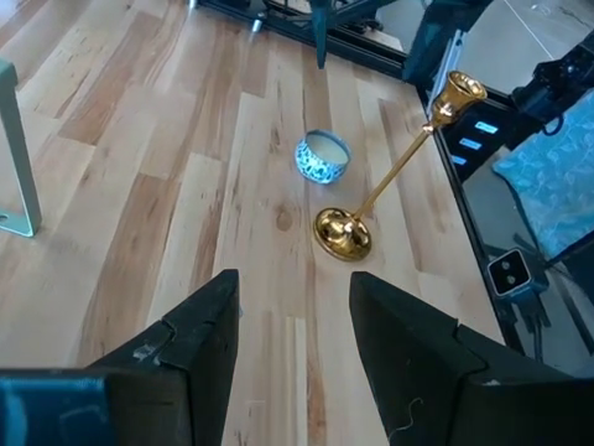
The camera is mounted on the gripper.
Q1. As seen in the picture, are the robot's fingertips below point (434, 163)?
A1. Yes.

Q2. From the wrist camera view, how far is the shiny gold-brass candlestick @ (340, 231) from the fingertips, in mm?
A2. About 319 millimeters from the shiny gold-brass candlestick @ (340, 231).

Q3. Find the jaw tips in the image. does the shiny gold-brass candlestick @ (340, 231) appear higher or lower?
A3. The shiny gold-brass candlestick @ (340, 231) is higher in the image.

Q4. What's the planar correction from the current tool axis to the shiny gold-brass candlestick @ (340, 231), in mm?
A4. Aligning the claw with the shiny gold-brass candlestick @ (340, 231) in gripper coordinates takes 73 millimeters right and 92 millimeters down.

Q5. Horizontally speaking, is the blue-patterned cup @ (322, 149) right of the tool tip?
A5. yes

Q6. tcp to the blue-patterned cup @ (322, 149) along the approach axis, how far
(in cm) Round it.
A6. Around 37 centimeters forward.

